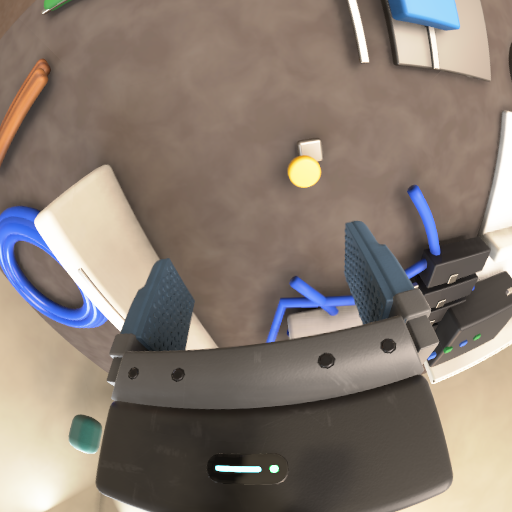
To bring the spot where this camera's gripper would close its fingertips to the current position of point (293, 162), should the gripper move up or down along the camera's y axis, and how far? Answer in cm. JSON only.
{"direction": "up", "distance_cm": 9.3}

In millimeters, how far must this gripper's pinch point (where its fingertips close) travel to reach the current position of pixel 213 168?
156

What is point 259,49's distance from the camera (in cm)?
16.1

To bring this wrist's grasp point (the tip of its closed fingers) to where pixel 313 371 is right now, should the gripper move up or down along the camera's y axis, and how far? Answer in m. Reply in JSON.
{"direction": "down", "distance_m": 0.024}

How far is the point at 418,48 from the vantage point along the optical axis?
0.435 ft

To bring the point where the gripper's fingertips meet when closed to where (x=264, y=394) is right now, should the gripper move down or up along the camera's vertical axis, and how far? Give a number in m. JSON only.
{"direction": "down", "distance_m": 0.029}

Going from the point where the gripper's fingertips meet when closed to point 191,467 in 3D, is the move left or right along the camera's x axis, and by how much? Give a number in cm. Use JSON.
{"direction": "left", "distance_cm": 1.8}

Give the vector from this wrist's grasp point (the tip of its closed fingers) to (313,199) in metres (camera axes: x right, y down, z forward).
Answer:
(0.064, -0.072, 0.134)

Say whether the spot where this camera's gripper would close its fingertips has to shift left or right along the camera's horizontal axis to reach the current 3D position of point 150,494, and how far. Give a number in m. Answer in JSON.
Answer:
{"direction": "left", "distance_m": 0.029}

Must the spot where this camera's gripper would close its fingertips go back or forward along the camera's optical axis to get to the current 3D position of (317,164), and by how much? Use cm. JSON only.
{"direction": "forward", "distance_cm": 7.5}

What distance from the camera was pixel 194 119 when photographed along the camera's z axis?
0.674ft

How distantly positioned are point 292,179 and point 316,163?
2.8 centimetres

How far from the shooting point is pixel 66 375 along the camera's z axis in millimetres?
1116

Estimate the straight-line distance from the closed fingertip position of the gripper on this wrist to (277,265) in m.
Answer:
0.201

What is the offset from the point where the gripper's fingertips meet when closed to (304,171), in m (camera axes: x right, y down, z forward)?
(0.043, -0.085, 0.079)

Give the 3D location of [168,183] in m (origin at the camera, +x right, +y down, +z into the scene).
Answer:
(-0.100, -0.083, 0.249)

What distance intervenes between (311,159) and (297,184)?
28 millimetres

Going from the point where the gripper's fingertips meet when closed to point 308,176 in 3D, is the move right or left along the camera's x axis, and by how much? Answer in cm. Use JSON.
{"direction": "right", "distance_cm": 4.7}

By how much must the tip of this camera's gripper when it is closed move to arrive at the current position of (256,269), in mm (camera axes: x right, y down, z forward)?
(-2, 13, 203)

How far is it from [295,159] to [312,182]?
2.8 cm
